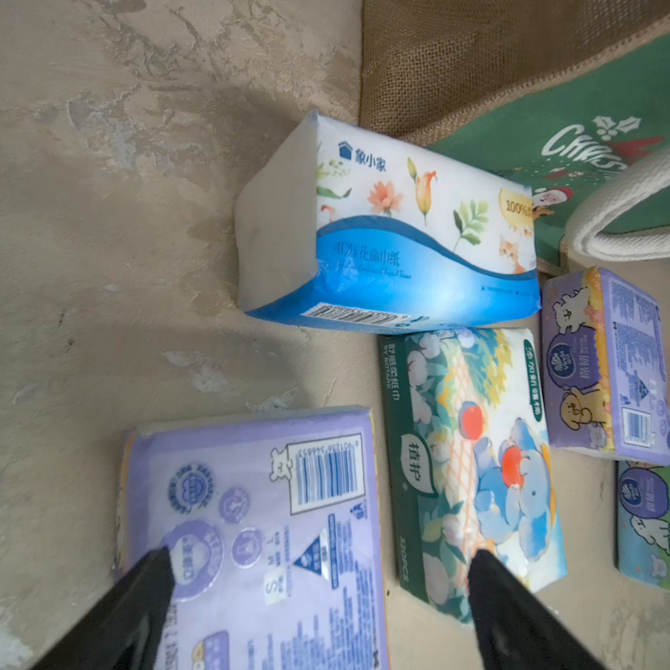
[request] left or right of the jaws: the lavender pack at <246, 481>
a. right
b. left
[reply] b.
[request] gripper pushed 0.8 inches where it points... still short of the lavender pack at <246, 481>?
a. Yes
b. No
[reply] a.
